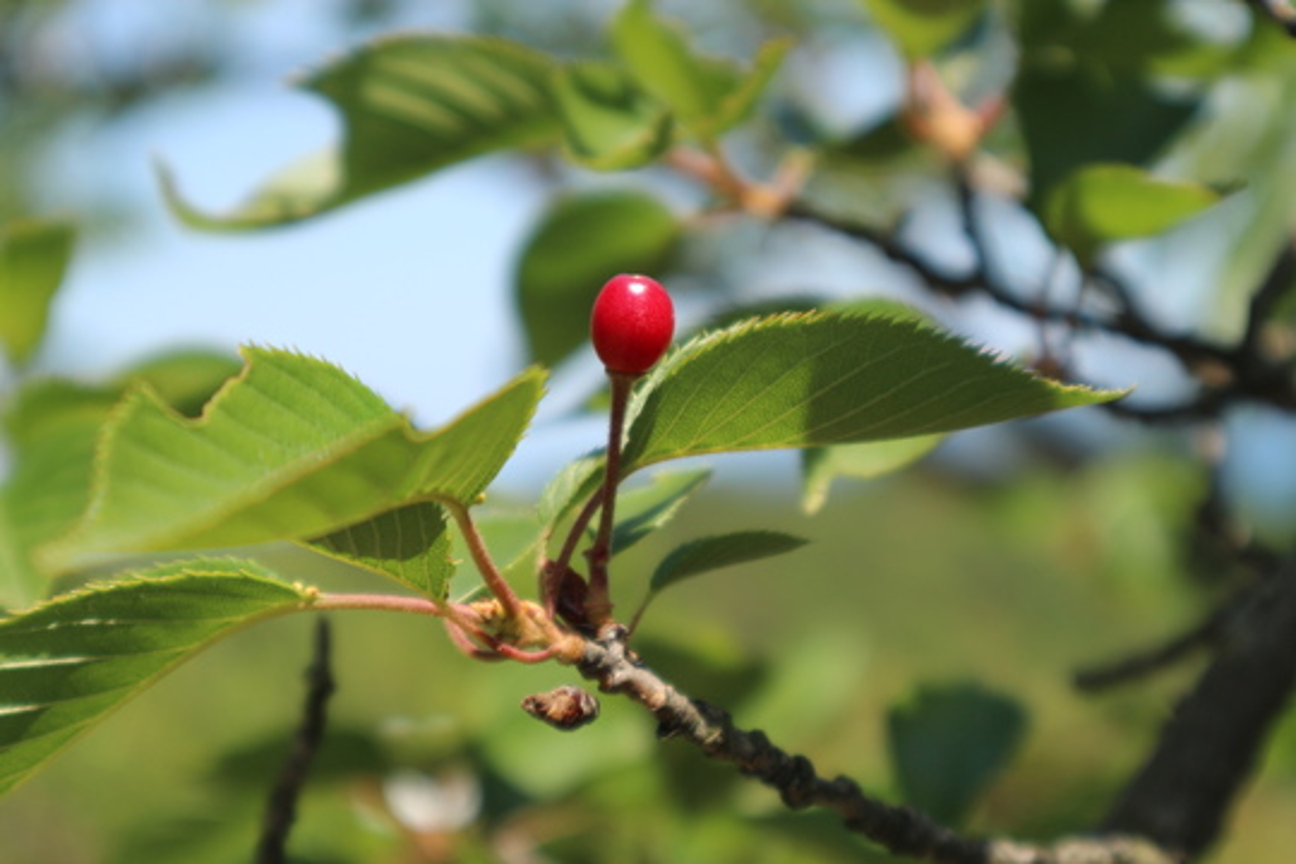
- How far off is the cherry fruit at (632, 322) from the green leaf at (826, 387)?
- 0.025 metres.
- Would the blurred branch at (1160, 654) be more than 0.9 metres from the camera in this shot? (yes/no)
- No.
- Depth to the green leaf at (826, 387), please.
- 0.246 metres.
- Tell me if the berry stem at (608, 500) is beyond 0.3 metres from the camera. (yes/no)
- No.
- how much behind the cherry fruit at (632, 322) is pixel (584, 106)
- 0.130 metres.
- Range to pixel (615, 111)?
- 0.370 metres.
